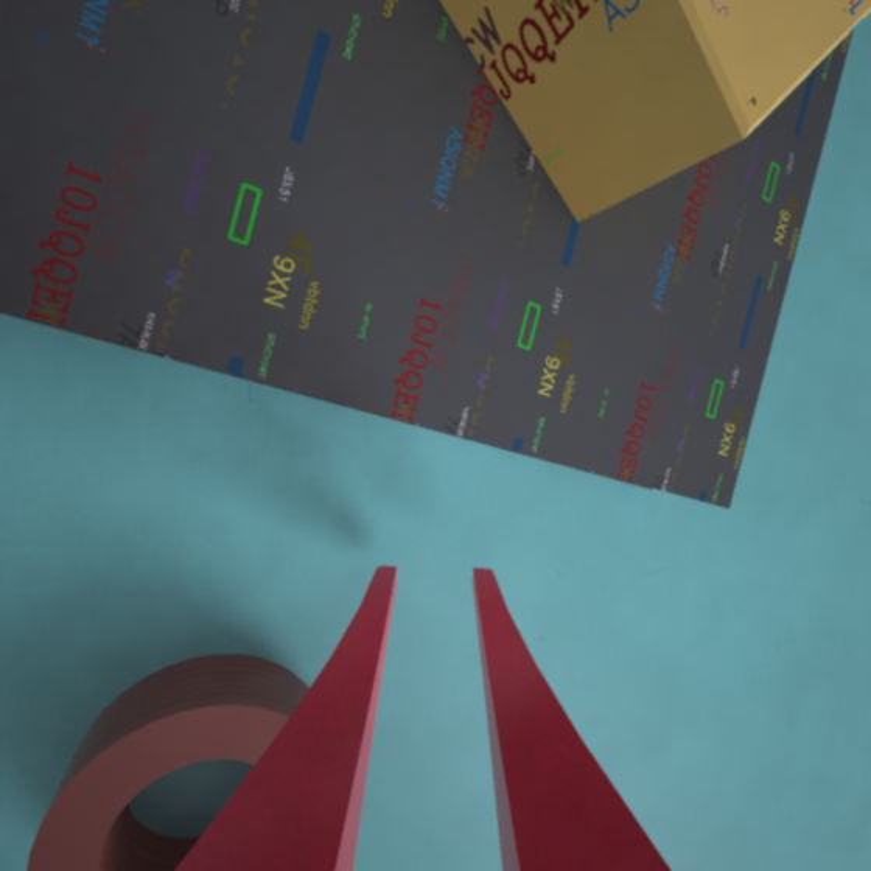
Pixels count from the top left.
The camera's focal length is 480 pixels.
- How much does the wrist need to advance for the fingertips to be even with the spot at (756, 697), in inches?
= 1.9
- In a straight line, how far is the roll of tape seen at (151, 745) from the fingertips, in inches?
= 2.4
- Which way is the book seen at (391, 230) from the fingertips, left or right, and how far, in inches? Positive means left.
= +0.3
- Out of the spot at (689, 554) and the spot at (834, 546), which is closer to the end effector?
= spot at (689, 554)
- Is the spot at (756, 697) right of the gripper or left of it?
= right
- As the gripper's camera sees it, which way, up or down, to aim at the book seen at (391, 230)?
= up
